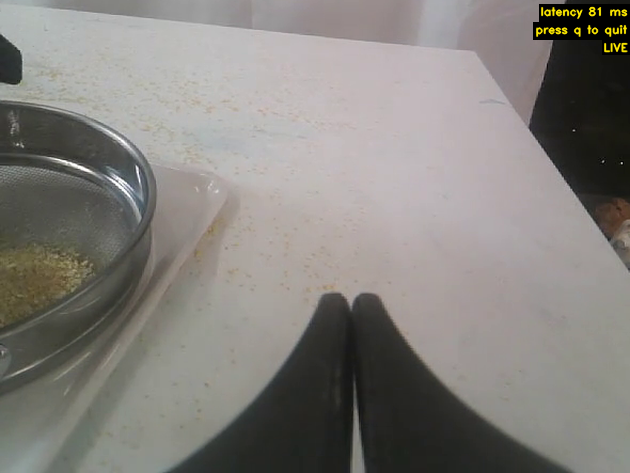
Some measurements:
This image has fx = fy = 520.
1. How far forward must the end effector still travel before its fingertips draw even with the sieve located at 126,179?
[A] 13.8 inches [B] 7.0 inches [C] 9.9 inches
[C]
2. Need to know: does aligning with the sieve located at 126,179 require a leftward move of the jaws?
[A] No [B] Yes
[B]
